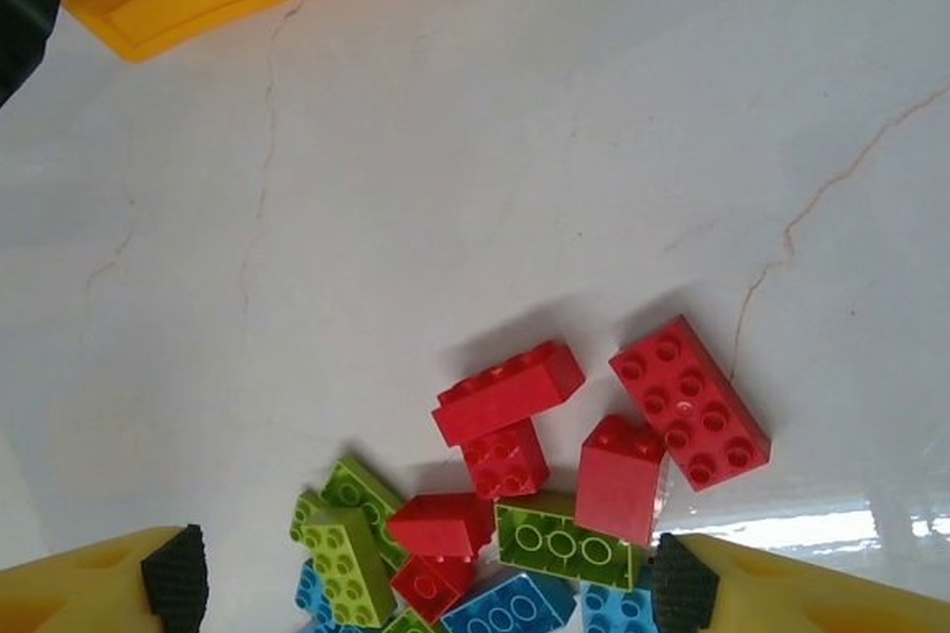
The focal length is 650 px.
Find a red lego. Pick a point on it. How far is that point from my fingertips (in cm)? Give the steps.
Where the fingertips would meet: at (430, 558), depth: about 9.4 cm
Red lego: at (684, 397), depth: about 25.2 cm
Forward = object depth - fingertip depth = 25.2 - 9.4 = 15.8 cm
Right of the fingertips: about 10.2 cm
Down from the fingertips: about -0.6 cm
Distance = sqrt(forward^2 + right^2 + down^2) = sqrt(15.8^2 + 10.2^2 + (-0.6)^2) = 18.8 cm
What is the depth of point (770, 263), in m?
0.247
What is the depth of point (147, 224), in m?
0.423
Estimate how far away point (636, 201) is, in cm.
26.7
